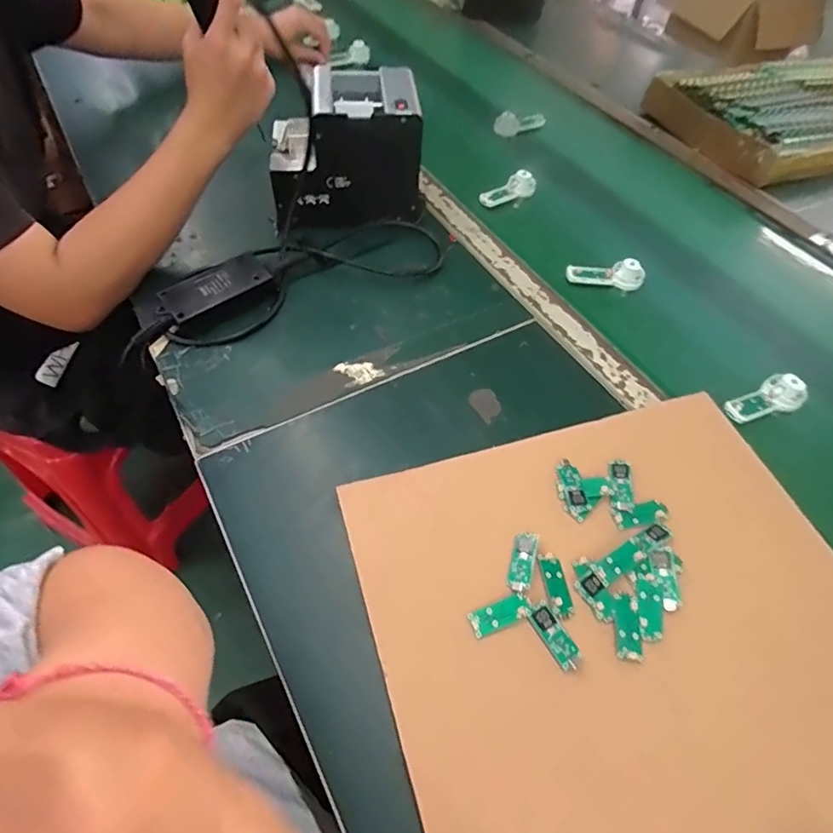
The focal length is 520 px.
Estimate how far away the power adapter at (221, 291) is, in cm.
56.9
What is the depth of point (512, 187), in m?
0.731
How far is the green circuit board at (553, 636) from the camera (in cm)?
39.2
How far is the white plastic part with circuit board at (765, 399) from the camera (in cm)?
54.2
